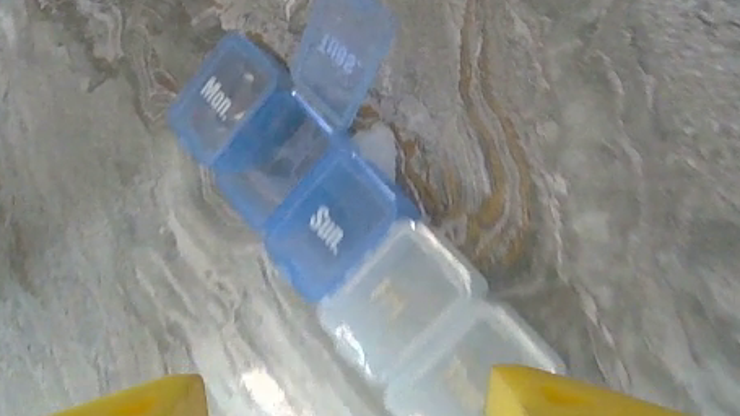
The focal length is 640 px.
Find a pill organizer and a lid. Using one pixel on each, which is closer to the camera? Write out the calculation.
Pill organizer: at (404, 312), depth ≈ 16.7 cm
Lid: at (348, 33), depth ≈ 19.8 cm
Compare the depths: 16.7 < 19.8
Closer to the camera: pill organizer
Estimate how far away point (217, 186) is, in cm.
22.9
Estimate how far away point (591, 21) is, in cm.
17.7
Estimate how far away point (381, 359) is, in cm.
16.8
